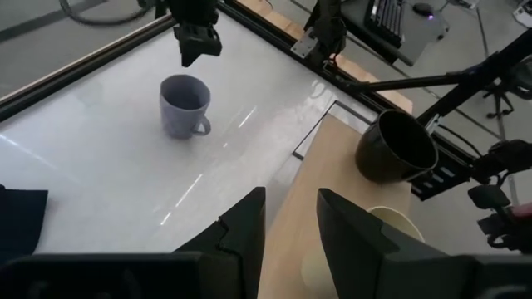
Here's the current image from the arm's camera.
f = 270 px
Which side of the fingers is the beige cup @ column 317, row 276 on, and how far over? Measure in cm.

Probably 4.8 centimeters to the right.

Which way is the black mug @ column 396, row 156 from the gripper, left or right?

Right, as far as I can tell.

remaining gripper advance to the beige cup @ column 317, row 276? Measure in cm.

Approx. 15.7 centimeters.

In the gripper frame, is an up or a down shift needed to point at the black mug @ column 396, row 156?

Shift down.

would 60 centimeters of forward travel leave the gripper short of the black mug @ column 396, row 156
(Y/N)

N

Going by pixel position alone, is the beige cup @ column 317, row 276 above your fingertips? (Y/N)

N.

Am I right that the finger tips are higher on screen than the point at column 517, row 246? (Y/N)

Y.

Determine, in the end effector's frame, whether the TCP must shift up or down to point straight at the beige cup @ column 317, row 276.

It's down in the gripper's frame.

